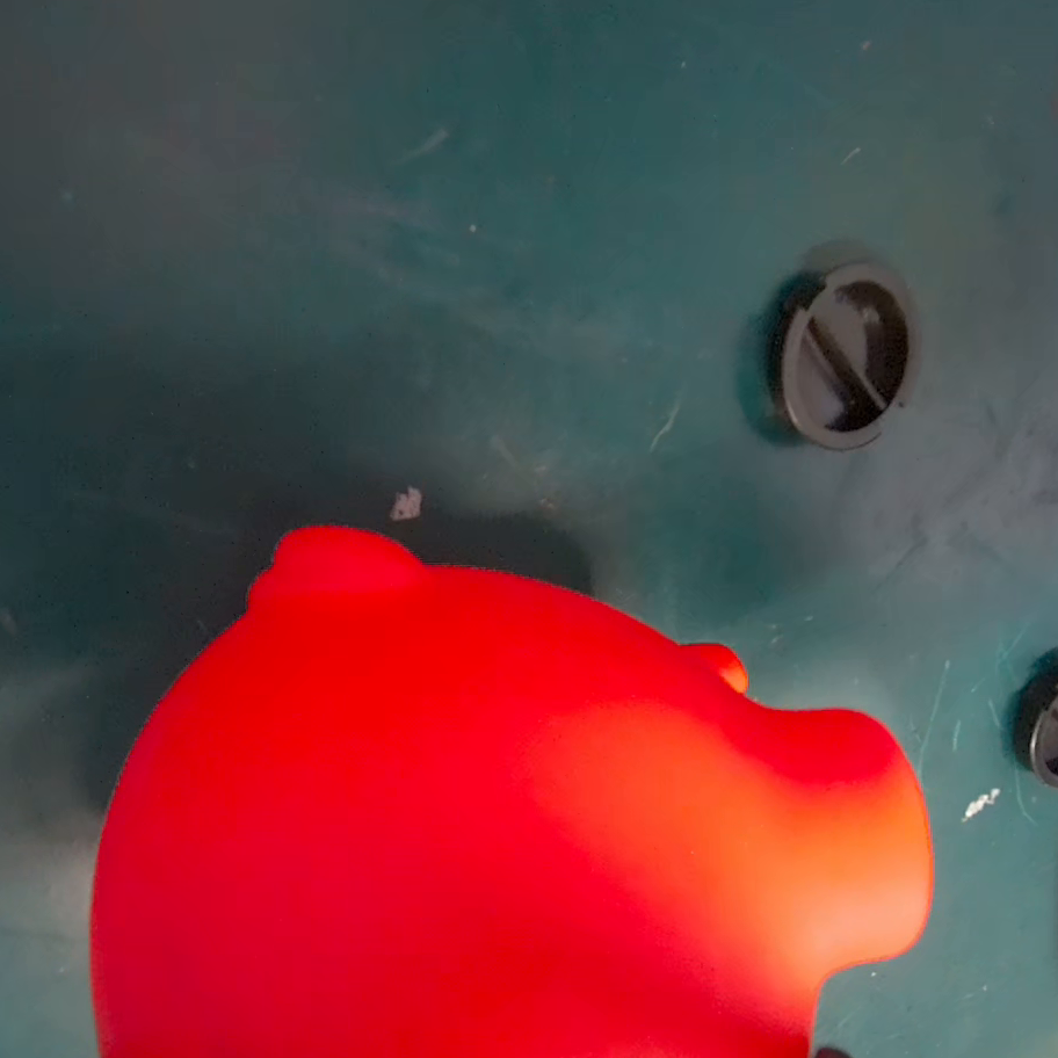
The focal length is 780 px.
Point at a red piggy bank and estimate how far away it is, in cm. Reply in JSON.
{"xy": [494, 885], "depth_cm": 8.2}
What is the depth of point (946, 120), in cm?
16.4
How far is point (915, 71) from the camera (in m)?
0.159
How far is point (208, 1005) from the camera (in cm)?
8.3
